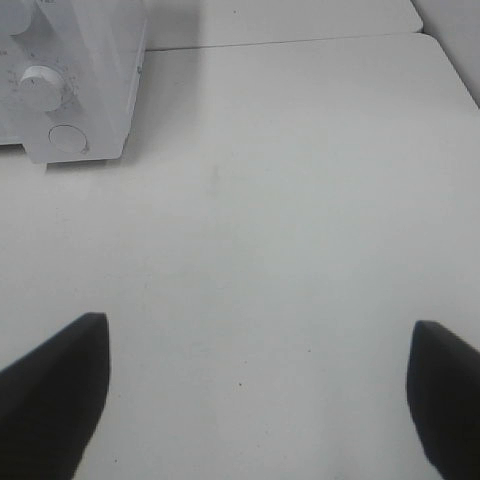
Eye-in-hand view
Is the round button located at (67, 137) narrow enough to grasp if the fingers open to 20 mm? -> no
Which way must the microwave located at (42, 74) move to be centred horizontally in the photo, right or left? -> right
